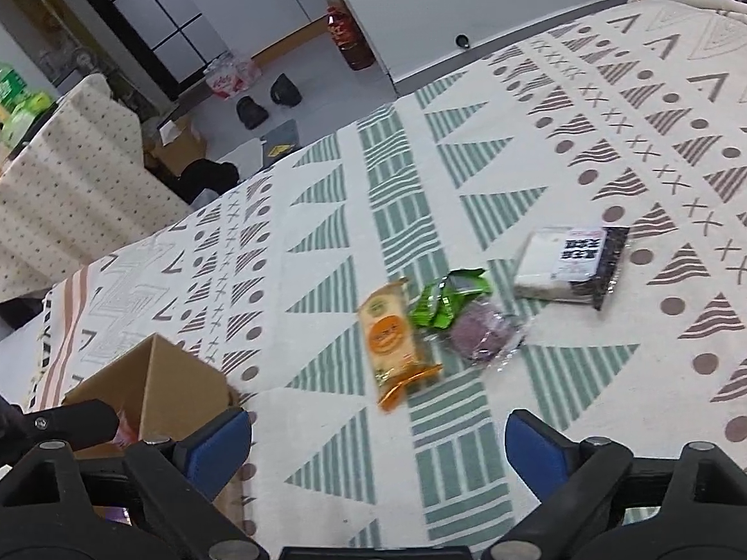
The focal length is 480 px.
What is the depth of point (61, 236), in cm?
79.5
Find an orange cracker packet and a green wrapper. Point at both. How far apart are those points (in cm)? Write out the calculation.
Orange cracker packet: at (394, 342), depth ≈ 33.0 cm
Green wrapper: at (445, 300), depth ≈ 32.5 cm
Difference in the image plane ≈ 4.5 cm
Depth difference = 33.0 - 32.5 = 0.5 cm
Total distance = √(difference in the image plane² + depth difference²) = √(4.5² + 0.5²) = 4.5 cm
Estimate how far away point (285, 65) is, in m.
2.272
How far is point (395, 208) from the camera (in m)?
0.452
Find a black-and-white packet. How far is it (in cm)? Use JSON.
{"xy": [571, 265], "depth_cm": 28.8}
